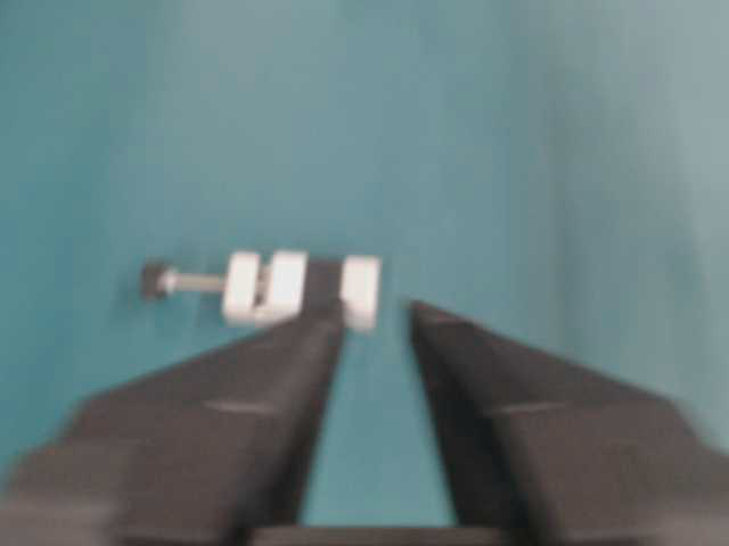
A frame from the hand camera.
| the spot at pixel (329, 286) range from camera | 0.313 m |
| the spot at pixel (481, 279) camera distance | 0.340 m |
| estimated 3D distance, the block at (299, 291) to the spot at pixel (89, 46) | 0.195 m |
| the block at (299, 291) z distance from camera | 0.311 m |
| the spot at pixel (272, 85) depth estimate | 0.383 m |
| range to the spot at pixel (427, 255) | 0.344 m |
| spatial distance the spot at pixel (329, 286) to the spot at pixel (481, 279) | 0.075 m |
